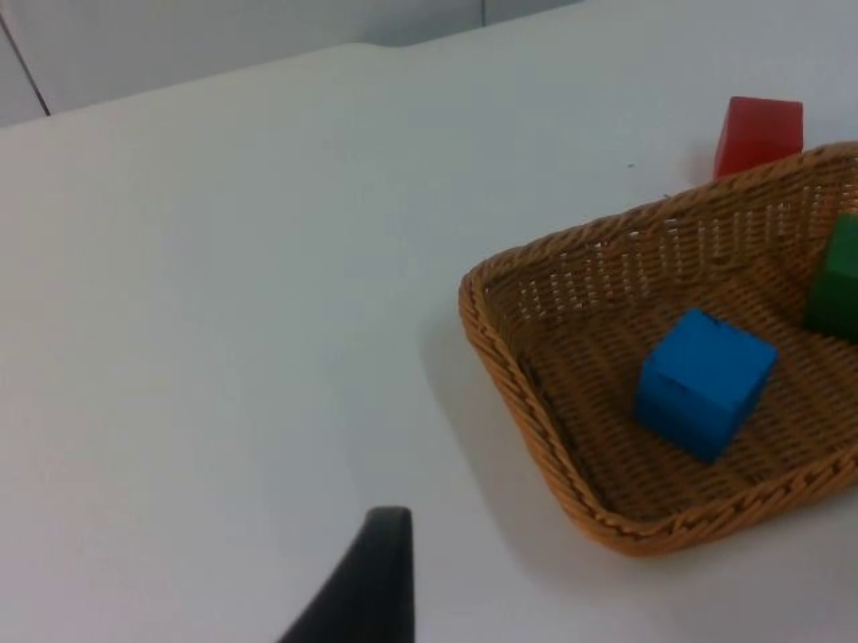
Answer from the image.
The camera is 39 cm above the table.
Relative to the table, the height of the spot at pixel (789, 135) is 5 cm.
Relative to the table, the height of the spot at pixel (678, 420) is 3 cm.
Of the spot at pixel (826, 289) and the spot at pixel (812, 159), the spot at pixel (826, 289) is lower.
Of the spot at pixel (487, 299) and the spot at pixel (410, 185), the spot at pixel (410, 185) is lower.
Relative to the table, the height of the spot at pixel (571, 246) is 6 cm.
